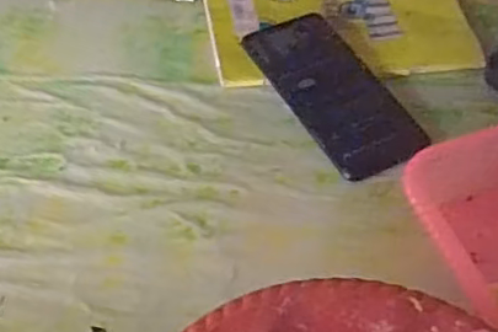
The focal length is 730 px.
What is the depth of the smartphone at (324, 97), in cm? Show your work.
Edges: (280, 23), (394, 167)
Real size parallel to the image plane: about 13.4 cm
Size in pixels = sqrt((394 - 280)^2 + (167 - 23)^2) = 184 px
Depth = focal length * real size / size in pixels = 730 * 13.4 / 184 = 53.2 cm
